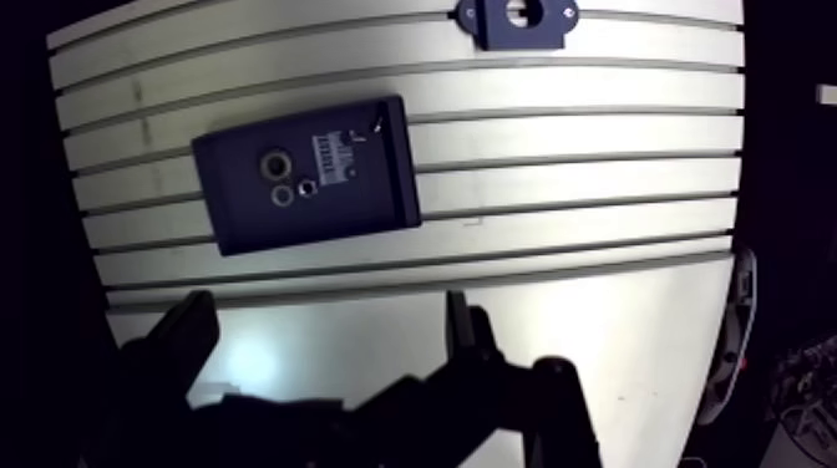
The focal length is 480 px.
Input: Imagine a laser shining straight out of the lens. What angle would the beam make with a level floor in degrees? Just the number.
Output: 72
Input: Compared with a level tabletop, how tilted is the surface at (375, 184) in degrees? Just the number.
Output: 3
